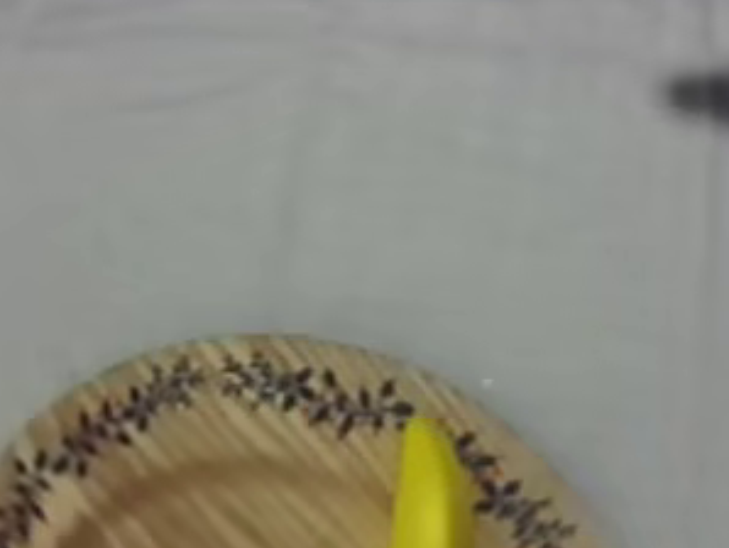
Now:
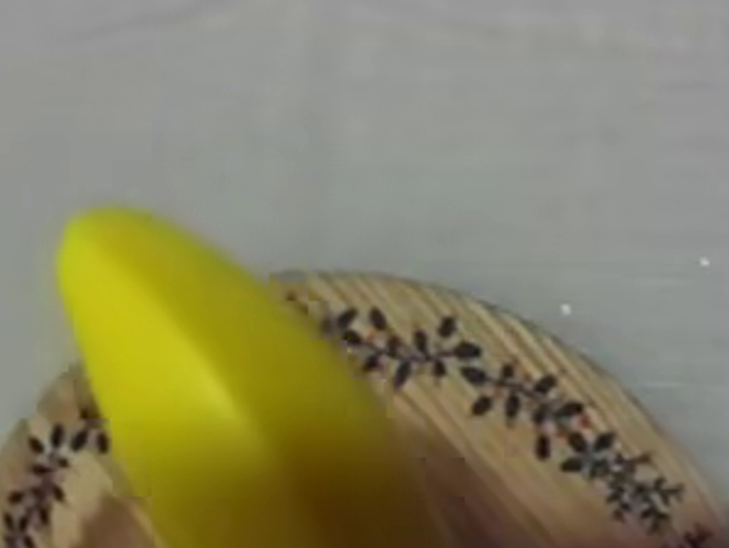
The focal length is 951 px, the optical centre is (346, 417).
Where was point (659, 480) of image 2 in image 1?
[559, 524]
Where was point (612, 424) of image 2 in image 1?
[518, 476]
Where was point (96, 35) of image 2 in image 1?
[107, 117]
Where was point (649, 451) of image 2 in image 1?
[552, 500]
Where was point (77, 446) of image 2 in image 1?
[58, 470]
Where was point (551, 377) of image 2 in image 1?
[471, 434]
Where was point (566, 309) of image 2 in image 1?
[487, 382]
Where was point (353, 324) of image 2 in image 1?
[309, 380]
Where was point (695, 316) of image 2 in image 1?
[596, 394]
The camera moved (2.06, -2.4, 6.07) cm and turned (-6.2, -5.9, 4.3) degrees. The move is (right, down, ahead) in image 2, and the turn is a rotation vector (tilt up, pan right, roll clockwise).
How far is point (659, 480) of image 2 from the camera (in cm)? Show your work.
Match in image 1: (559, 524)
Lens distortion: too large to triangulate
Depth by eye ~ 28.0 cm
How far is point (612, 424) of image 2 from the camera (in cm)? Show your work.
Match in image 1: (518, 476)
Lens distortion: too large to triangulate
Depth by eye ~ 28.5 cm
